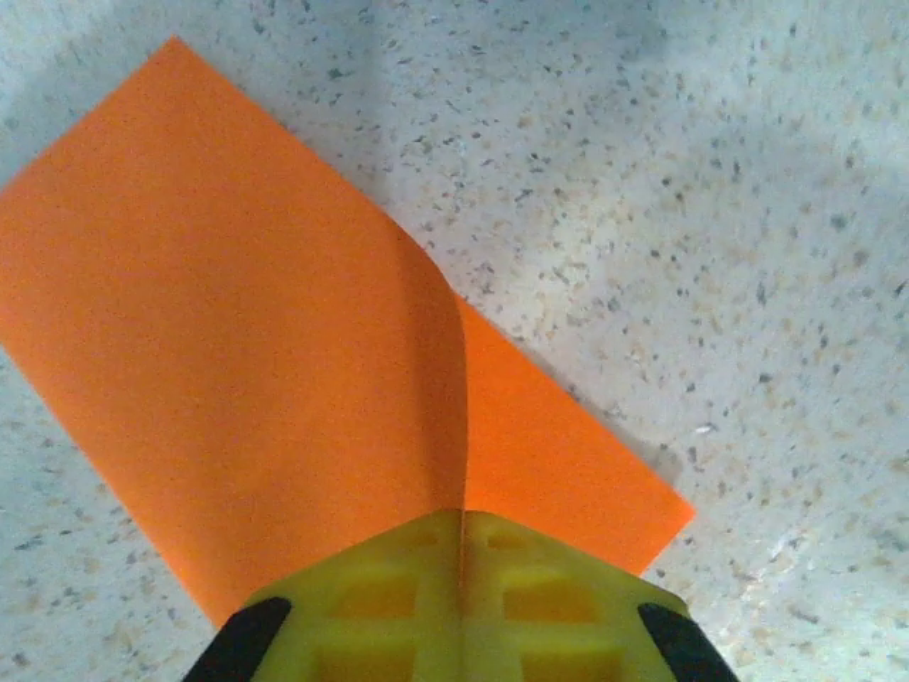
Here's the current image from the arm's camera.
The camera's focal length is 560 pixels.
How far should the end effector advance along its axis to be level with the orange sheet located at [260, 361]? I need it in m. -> 0.054 m
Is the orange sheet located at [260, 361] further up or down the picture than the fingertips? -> Up
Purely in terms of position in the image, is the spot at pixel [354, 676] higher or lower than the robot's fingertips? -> Lower
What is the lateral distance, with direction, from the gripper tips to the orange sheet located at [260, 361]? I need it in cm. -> Left 5.2 cm
